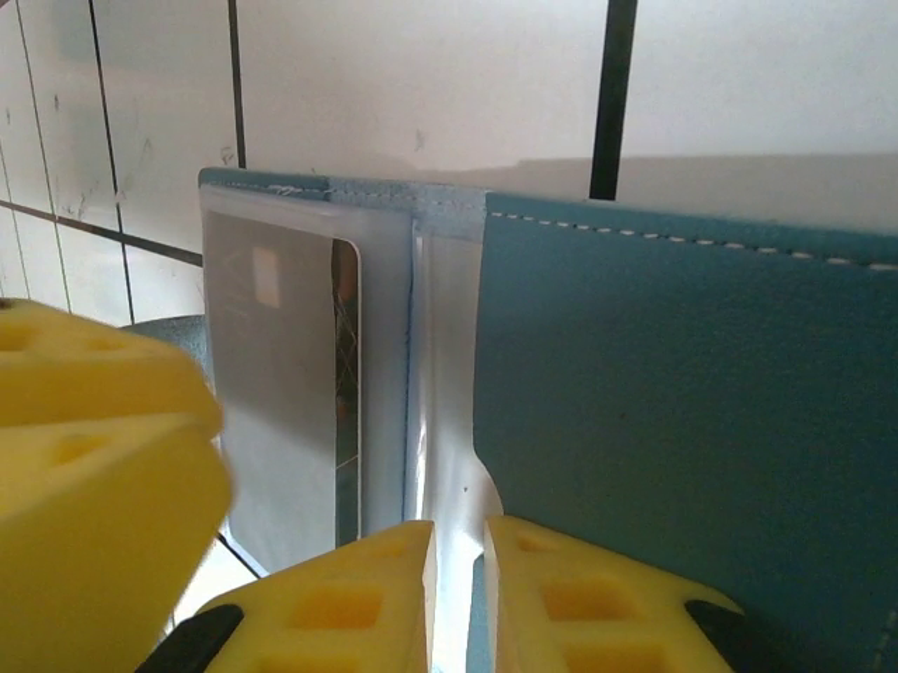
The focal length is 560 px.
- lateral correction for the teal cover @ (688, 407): right
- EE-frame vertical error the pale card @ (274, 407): 1.1 centimetres up
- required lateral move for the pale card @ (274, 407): left
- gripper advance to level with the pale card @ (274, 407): 2.6 centimetres
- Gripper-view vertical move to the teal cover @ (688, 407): up
